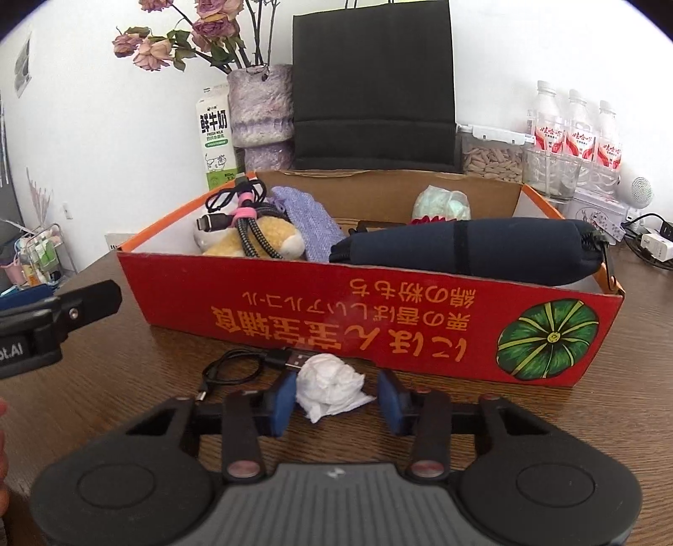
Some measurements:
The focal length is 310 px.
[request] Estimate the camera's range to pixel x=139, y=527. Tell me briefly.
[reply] Pixel x=139, y=527 has a depth from the camera of 3.3 cm.
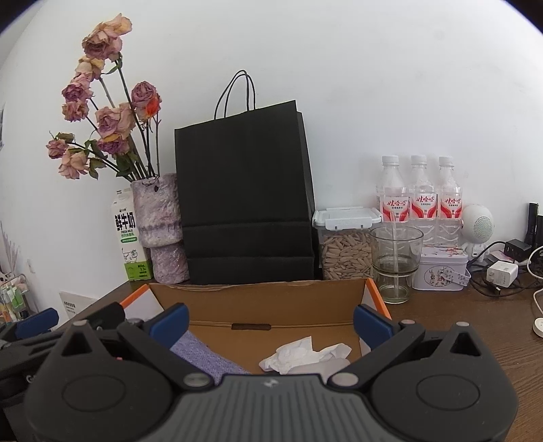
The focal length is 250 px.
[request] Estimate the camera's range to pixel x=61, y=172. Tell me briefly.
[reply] Pixel x=61, y=172 has a depth from the camera of 38.3 cm.
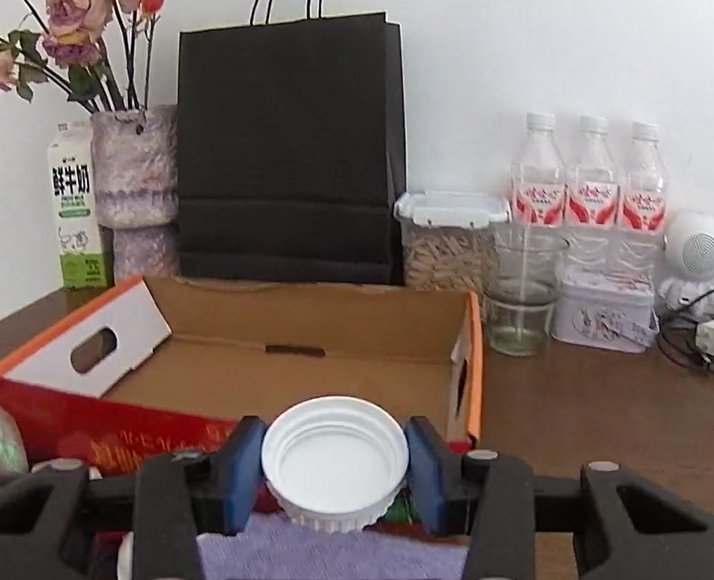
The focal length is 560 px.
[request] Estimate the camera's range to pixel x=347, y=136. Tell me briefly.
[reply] Pixel x=347, y=136 has a depth from the camera of 56.2 cm.
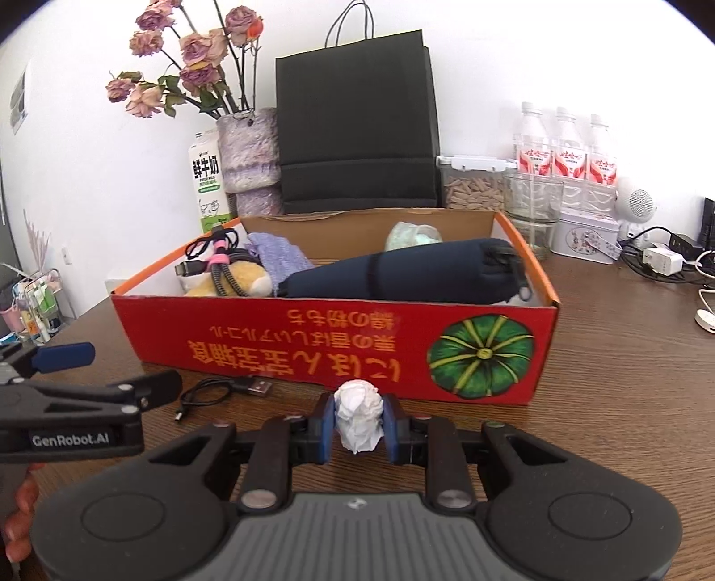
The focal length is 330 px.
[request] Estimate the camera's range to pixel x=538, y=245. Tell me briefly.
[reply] Pixel x=538, y=245 has a depth from the camera of 39.3 cm.
